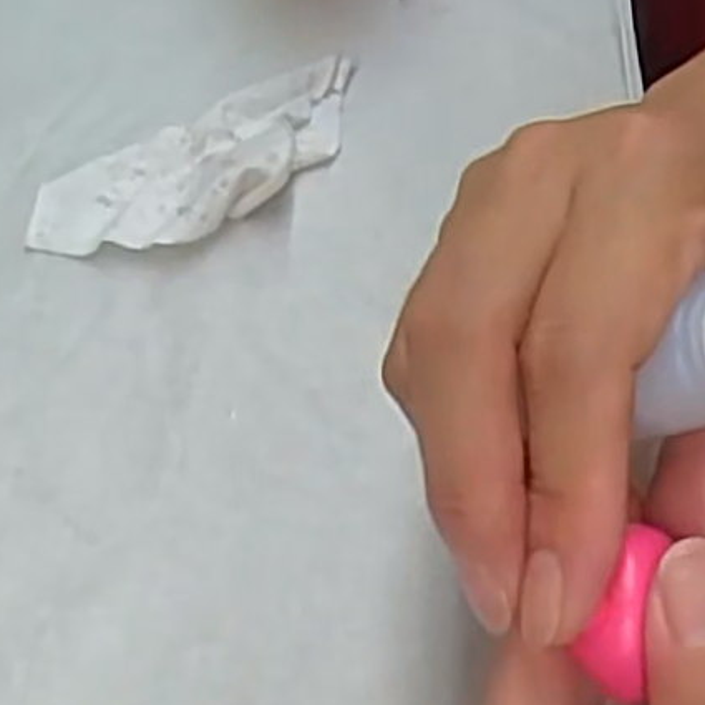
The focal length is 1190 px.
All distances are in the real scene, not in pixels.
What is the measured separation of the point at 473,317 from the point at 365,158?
0.175 metres

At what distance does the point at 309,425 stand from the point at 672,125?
0.136m

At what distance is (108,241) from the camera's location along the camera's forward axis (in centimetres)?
31.7

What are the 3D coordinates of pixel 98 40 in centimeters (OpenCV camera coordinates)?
(-8.2, -10.0, 37.8)

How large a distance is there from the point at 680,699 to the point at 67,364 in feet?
0.605

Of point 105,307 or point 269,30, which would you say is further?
point 269,30

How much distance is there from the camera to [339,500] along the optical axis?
0.287 metres

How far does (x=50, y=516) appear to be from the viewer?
0.288 meters

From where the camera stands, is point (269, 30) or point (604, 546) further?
point (269, 30)

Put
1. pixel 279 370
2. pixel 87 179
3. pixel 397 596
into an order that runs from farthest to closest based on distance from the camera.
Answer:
pixel 87 179, pixel 279 370, pixel 397 596

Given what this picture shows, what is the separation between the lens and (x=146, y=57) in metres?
0.373

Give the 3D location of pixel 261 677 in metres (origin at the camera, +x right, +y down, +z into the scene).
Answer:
(-0.018, 0.067, 0.267)

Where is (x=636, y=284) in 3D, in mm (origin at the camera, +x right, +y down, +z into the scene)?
(42, -10, 175)

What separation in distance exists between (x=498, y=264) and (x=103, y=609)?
0.454 ft

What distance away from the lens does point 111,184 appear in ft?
1.093

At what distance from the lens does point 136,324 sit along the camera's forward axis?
312mm

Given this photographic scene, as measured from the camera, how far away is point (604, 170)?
186 mm

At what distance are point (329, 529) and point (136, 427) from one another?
0.176 ft

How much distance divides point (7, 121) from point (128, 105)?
35 millimetres

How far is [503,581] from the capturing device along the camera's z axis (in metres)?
0.182

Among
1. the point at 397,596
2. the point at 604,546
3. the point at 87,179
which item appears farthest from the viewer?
the point at 87,179

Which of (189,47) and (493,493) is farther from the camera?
(189,47)

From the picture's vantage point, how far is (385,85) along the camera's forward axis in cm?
36.3
